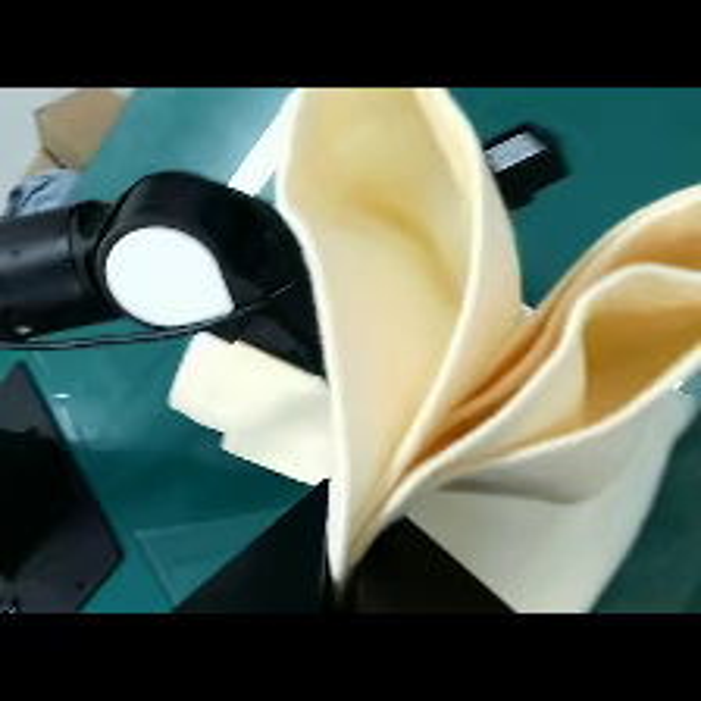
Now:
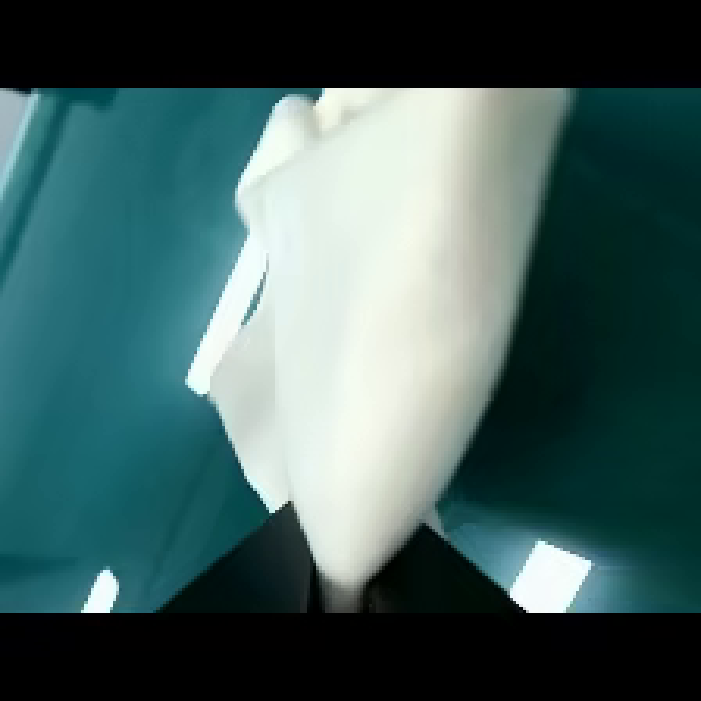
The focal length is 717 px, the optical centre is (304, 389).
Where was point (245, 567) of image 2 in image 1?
on the gripper
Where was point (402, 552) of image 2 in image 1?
on the gripper
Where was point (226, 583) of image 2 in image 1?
on the gripper
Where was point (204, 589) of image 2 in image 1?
on the gripper
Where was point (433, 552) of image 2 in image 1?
on the gripper
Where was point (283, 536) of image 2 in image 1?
on the gripper
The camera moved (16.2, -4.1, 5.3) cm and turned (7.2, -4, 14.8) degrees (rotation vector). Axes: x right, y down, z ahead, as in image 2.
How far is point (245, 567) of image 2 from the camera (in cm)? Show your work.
In image 1: it moves with the camera, so can't triangulate
Depth ≈ 11.8 cm
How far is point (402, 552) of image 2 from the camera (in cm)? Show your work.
In image 1: it moves with the camera, so can't triangulate
Depth ≈ 12.5 cm
